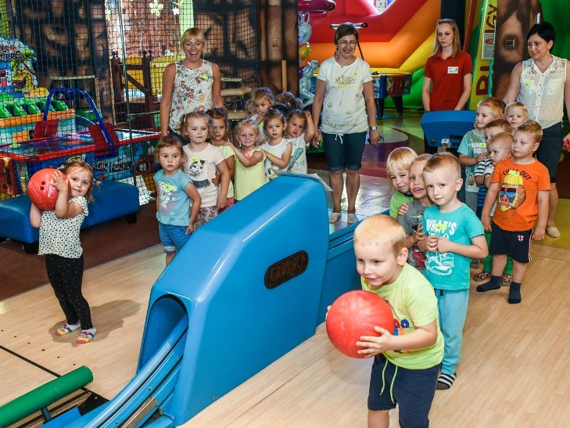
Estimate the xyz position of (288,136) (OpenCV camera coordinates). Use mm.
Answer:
(22, -541, 4324)

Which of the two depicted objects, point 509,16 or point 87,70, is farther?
point 87,70

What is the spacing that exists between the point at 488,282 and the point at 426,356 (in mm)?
2041

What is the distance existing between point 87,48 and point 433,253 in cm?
765

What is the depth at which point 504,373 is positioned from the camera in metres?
2.89

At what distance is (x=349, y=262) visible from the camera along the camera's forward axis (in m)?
3.55

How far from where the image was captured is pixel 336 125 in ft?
15.9

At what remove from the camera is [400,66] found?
12.8 metres

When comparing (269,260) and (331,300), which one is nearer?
(269,260)

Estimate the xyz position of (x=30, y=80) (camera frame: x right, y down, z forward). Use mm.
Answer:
(-3314, -1733, 8047)

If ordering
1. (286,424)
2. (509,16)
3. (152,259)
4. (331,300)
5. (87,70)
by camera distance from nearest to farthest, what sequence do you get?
(286,424) → (331,300) → (152,259) → (509,16) → (87,70)

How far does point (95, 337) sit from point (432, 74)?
3244 millimetres

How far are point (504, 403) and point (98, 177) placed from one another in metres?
4.60

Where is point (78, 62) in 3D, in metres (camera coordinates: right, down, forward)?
(-2.99, -2.20, 8.94)

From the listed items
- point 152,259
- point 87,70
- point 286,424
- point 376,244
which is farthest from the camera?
point 87,70

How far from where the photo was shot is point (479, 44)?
25.3 ft

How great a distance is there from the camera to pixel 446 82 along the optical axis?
15.9 ft

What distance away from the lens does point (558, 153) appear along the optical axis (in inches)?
180

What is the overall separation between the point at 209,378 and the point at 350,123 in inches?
107

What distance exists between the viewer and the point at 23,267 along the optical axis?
440cm

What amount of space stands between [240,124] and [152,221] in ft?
6.01

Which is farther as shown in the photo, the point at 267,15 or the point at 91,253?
the point at 267,15

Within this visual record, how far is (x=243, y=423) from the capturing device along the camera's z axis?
2.53m
